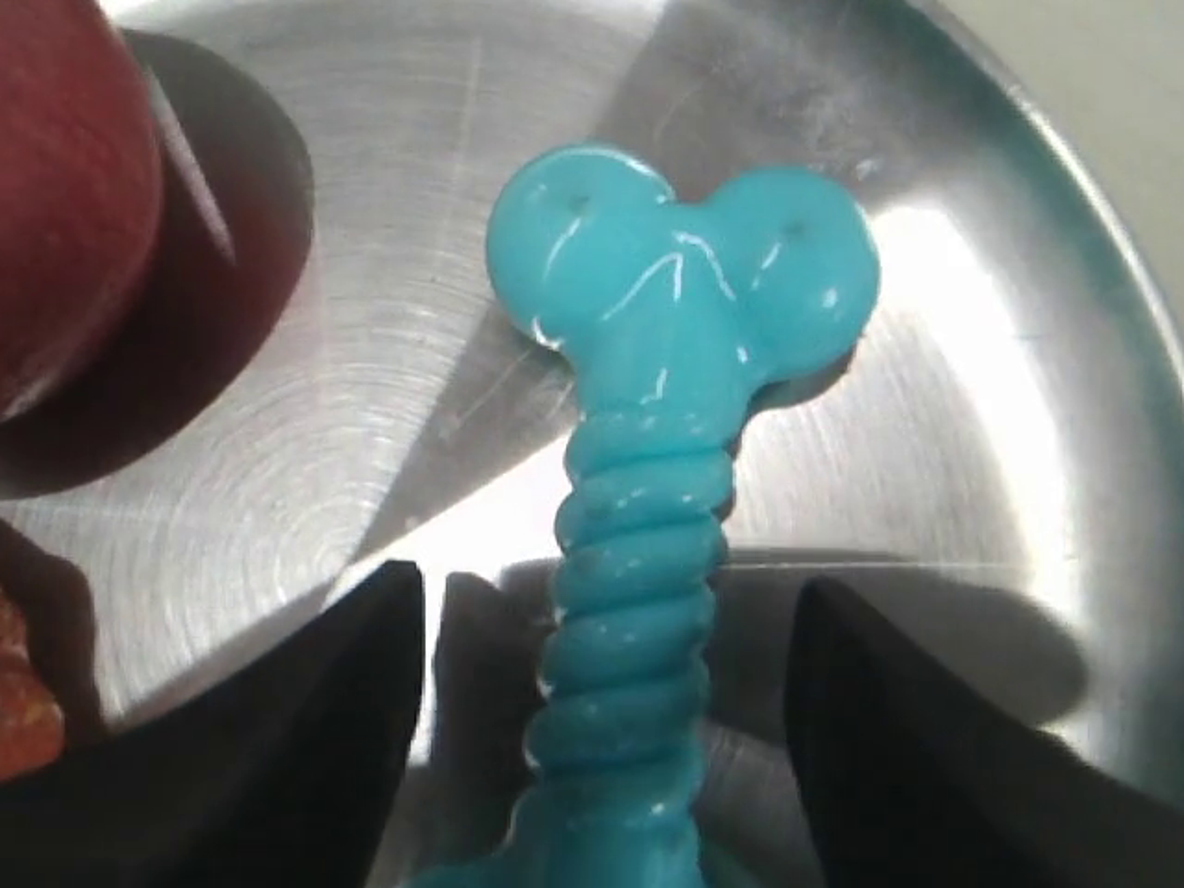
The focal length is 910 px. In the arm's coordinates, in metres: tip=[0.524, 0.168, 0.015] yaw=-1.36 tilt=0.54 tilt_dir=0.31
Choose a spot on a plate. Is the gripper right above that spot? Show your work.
Plate: pixel (322, 402)
Spot straight below the gripper: (601, 662)
Gap right in the picture ≈ -0.048 m
Gap up in the picture ≈ 0.039 m
Picture right, in the arm's axes = (cos(yaw), sin(yaw)) = (cos(-1.36), sin(-1.36)) = (0.209, -0.978)
Picture up, in the arm's axes = (-sin(yaw), cos(yaw)) = (0.978, 0.209)
Move = gap right · picture right + gap up · picture up = -0.048 · (0.209, -0.978) + 0.039 · (0.978, 0.209) = (0.028, 0.055) m
New position = tip + move = (0.524, 0.168) + (0.028, 0.055) = (0.552, 0.223) m
Length of the move = √(0.028² + 0.055²) = 0.062 m
Lined up (within 0.02 m)? 0.062 ≥ 0.02, so no
